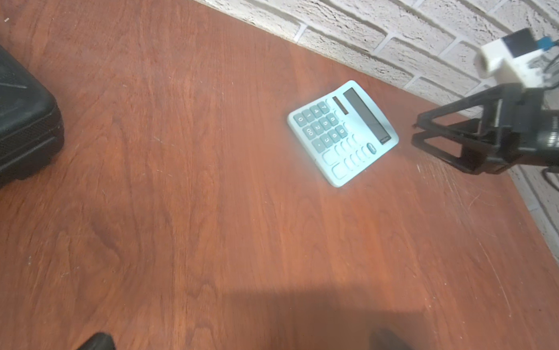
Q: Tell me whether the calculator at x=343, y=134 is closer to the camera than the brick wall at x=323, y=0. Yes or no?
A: yes
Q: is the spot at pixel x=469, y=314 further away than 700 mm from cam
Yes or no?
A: no
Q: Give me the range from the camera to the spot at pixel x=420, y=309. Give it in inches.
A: ~14.4 in
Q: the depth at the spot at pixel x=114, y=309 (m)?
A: ~0.191 m
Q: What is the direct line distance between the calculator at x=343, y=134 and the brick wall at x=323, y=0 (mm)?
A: ~254 mm
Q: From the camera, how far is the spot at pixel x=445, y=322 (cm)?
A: ~37.8 cm
